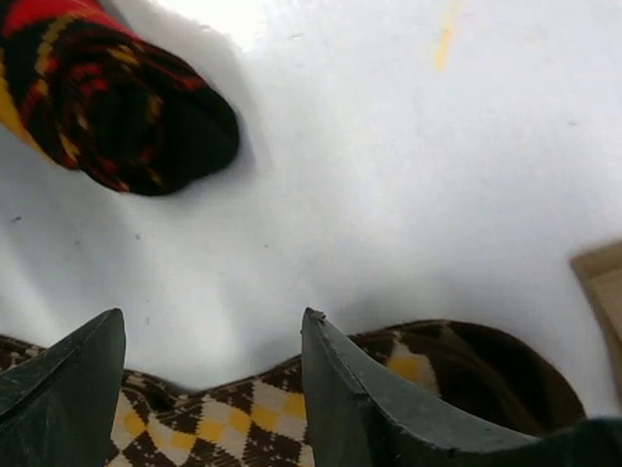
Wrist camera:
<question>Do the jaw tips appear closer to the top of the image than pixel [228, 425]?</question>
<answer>Yes.</answer>
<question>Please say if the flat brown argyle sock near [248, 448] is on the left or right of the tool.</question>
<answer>Looks like right.</answer>
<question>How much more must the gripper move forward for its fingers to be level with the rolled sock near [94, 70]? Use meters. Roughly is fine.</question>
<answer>The rolled sock near [94, 70]: 0.06 m.</answer>
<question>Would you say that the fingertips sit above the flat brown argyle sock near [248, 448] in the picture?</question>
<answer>Yes.</answer>
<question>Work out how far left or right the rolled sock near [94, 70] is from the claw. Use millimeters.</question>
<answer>It comes to 34 mm to the left.</answer>
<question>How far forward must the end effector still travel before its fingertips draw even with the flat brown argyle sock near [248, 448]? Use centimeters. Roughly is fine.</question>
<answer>The flat brown argyle sock near [248, 448]: 1 cm.</answer>
